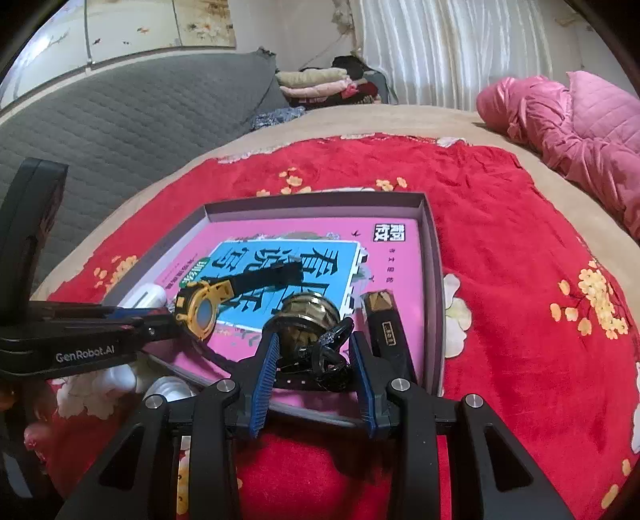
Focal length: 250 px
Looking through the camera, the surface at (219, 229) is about 31.6 cm away.
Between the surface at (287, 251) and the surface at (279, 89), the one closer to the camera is the surface at (287, 251).
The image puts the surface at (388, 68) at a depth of 175.6 cm.
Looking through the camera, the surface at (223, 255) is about 26.2 cm away.
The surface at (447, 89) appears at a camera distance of 168.0 cm.
